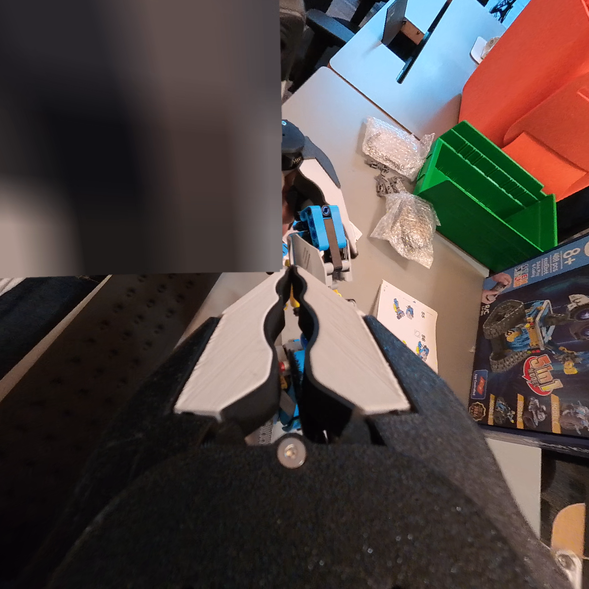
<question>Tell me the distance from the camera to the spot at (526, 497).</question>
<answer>41.3cm.</answer>
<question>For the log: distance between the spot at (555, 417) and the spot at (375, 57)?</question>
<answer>89.4cm.</answer>
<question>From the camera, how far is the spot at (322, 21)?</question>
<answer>78.5cm.</answer>
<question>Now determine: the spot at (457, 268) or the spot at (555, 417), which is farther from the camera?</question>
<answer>The spot at (457, 268).</answer>
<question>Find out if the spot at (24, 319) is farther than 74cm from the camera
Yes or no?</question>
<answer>No.</answer>
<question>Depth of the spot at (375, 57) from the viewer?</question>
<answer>68.0cm.</answer>
